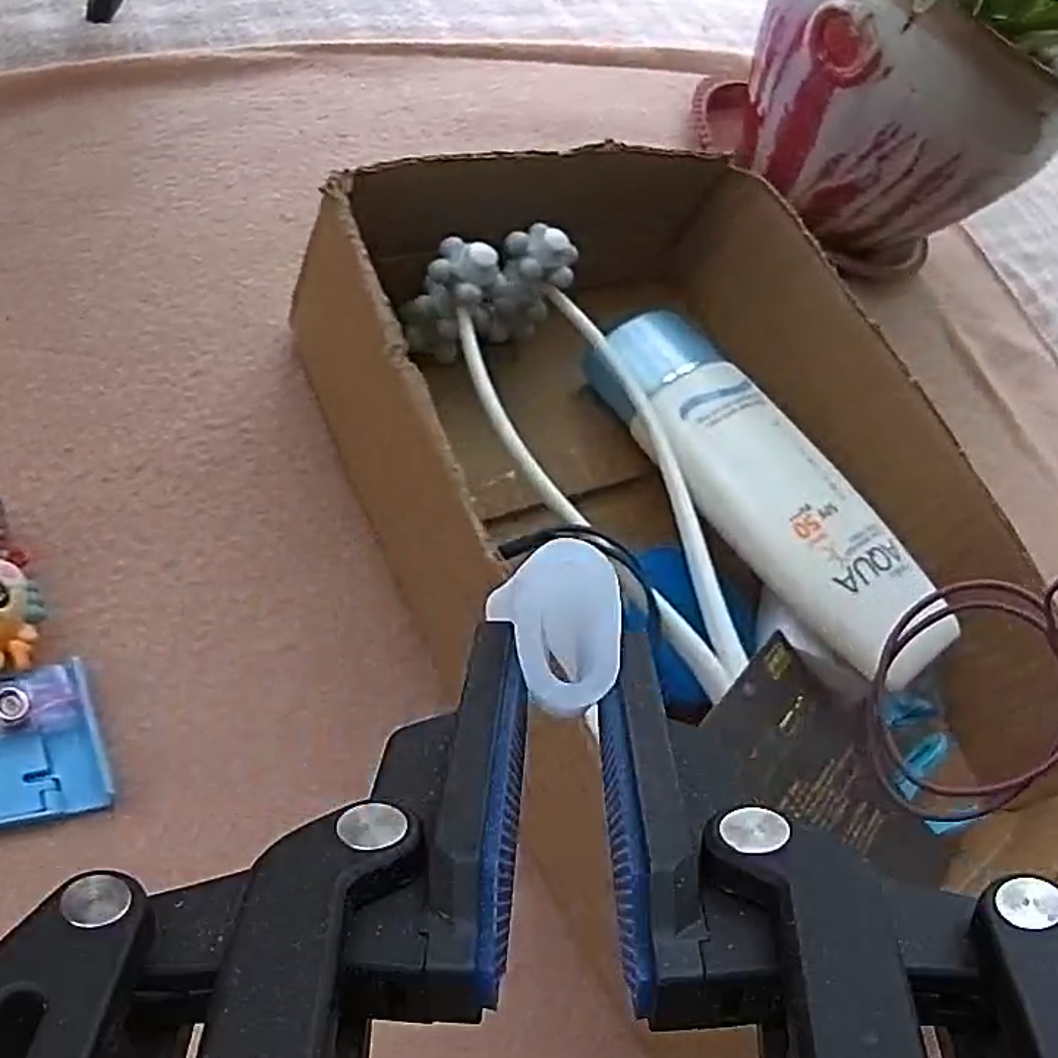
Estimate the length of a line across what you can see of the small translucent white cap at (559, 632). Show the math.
True size ≈ 1.5 cm
Edges: (517, 655), (620, 601)
Size in the image = √((620 - 517)² + (655 - 601)²) = 116 px
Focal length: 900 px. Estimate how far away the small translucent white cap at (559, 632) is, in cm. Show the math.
Distance = focal length · true size / size in the image = 900 · 1.5 / 116 = 11.6 cm
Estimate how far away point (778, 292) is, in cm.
32.0
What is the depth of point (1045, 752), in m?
0.25
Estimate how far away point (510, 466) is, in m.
0.27
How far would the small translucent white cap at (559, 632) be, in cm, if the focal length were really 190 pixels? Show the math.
Distance = focal length · true size / size in the image = 190 · 1.5 / 116 = 2.5 cm
